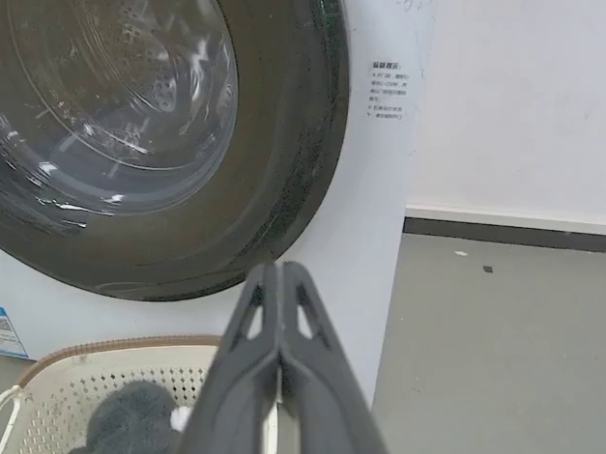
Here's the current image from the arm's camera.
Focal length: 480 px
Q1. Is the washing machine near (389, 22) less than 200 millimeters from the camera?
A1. nope

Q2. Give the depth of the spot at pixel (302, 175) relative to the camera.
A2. The camera is 406 millimeters from the spot at pixel (302, 175).

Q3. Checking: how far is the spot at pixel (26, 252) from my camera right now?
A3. Maybe 522 millimeters.

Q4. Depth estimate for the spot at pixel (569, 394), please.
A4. It's roughly 710 millimeters from the lens.

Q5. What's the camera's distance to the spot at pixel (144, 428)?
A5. Estimated at 521 millimeters.

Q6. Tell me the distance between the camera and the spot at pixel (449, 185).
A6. I'd estimate 976 millimeters.

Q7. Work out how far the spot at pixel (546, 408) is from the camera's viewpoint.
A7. It's roughly 688 millimeters from the lens.

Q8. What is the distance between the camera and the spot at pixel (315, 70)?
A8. About 358 millimeters from the camera.

